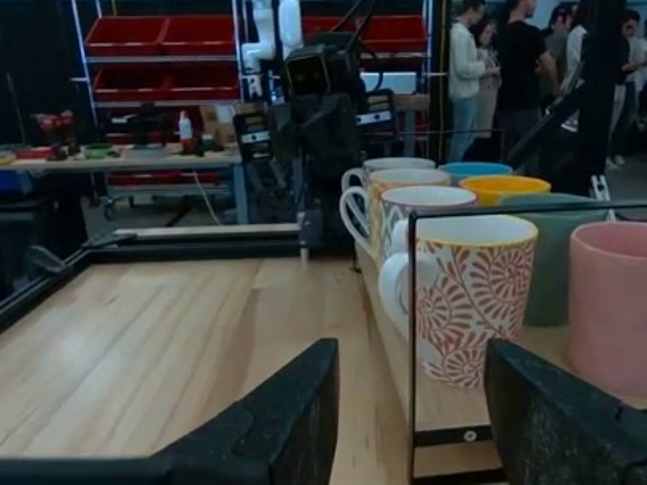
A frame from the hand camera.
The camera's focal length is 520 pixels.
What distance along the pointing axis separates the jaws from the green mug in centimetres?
28.9 centimetres
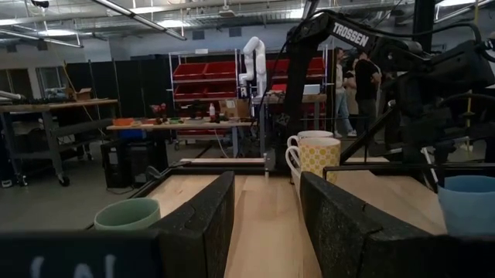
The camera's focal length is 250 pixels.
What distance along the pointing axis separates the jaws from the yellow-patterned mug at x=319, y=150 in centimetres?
36.5 centimetres
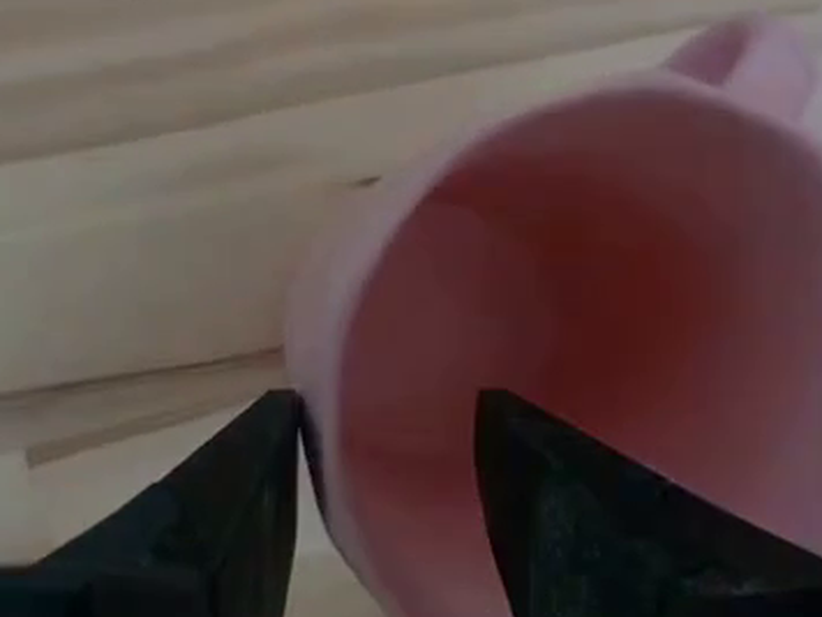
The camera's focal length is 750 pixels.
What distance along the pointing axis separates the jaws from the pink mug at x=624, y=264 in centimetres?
4.8 centimetres
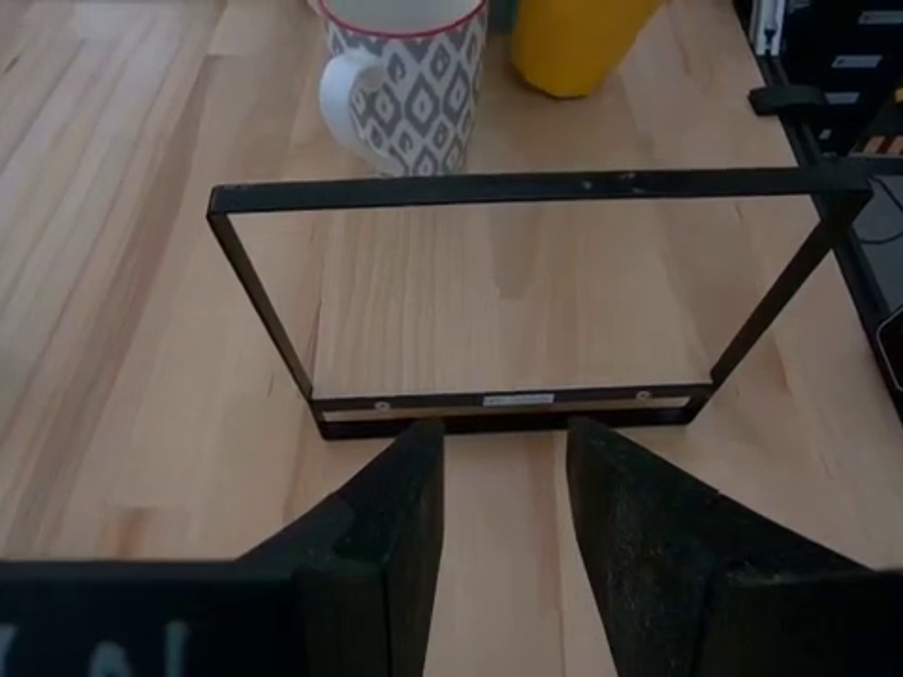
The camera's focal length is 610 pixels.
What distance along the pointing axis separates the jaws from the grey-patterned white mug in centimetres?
21.4 centimetres
